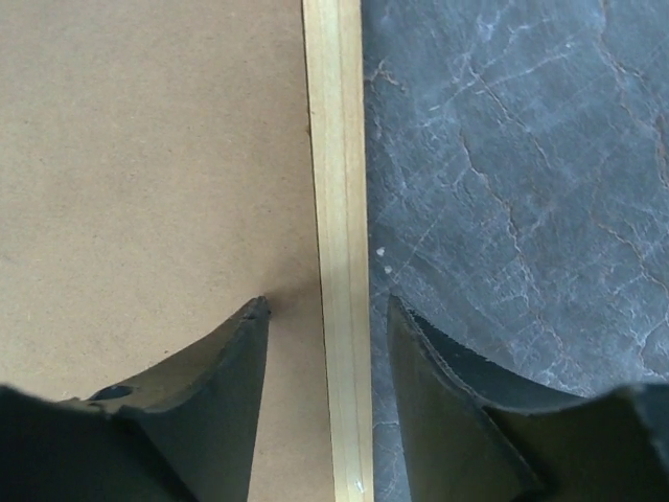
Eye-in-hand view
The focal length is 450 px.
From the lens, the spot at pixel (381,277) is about 16.1 centimetres away.
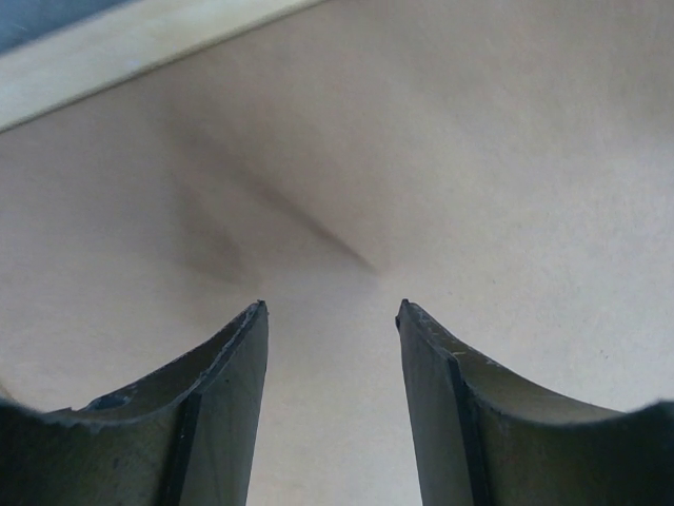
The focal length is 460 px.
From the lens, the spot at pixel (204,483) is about 7.6 centimetres away.
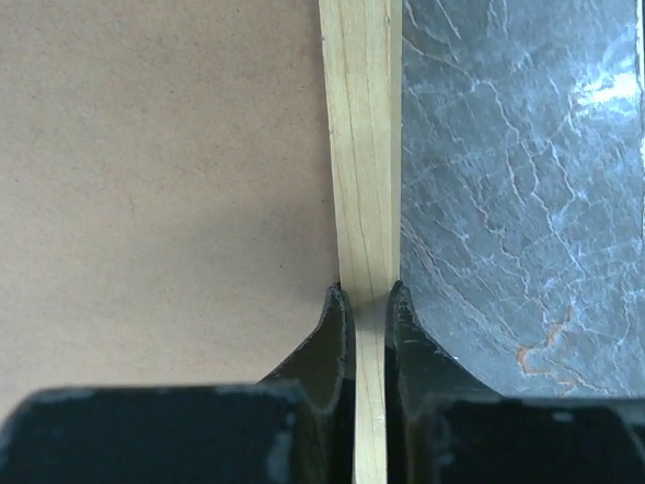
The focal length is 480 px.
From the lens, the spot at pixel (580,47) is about 9.9 centimetres away.
